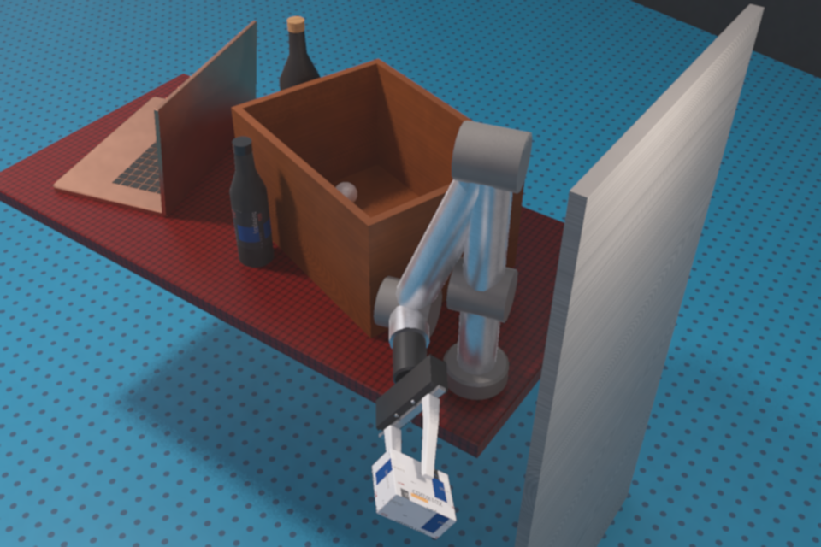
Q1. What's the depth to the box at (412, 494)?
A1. 1.04 m

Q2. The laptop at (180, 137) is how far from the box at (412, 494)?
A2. 0.84 m

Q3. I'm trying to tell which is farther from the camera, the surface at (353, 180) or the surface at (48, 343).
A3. The surface at (48, 343)

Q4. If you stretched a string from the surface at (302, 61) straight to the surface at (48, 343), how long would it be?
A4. 1.15 m

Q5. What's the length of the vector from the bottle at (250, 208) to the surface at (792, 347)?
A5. 1.54 m

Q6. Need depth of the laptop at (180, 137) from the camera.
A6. 1.58 m

